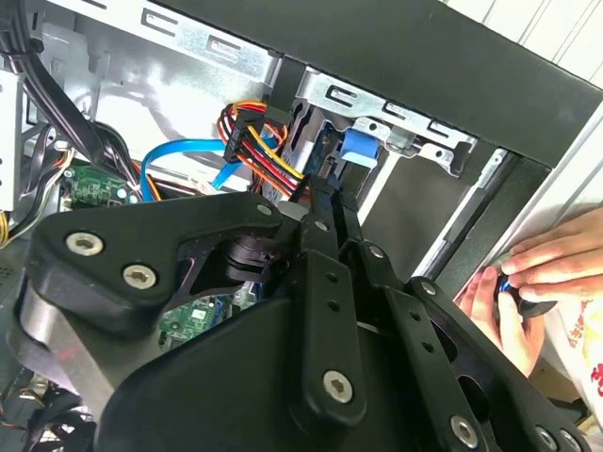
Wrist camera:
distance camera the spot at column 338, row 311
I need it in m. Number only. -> 0.083
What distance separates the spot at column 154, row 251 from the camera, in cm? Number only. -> 7.6
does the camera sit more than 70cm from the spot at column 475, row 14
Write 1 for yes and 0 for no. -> 0
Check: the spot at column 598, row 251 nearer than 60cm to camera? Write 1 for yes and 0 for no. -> 1
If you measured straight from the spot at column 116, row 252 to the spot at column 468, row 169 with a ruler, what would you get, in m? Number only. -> 0.150
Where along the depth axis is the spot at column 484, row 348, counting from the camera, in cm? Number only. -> 9.9
